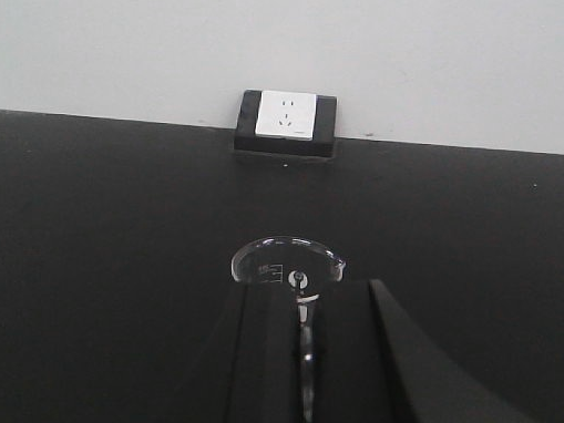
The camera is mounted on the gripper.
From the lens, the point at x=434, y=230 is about 613 mm away.
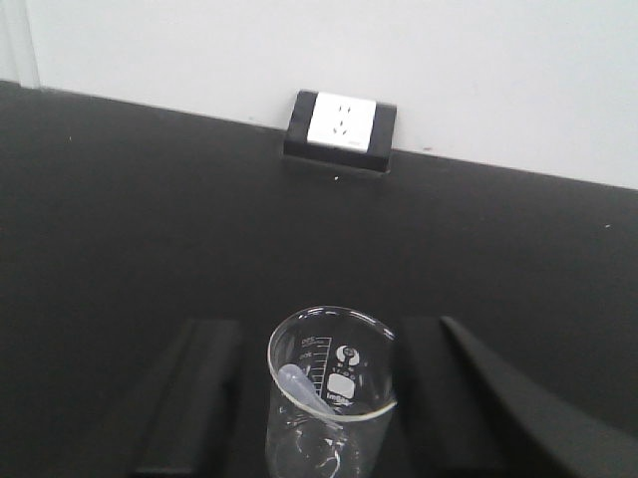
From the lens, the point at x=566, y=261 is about 535 mm away.
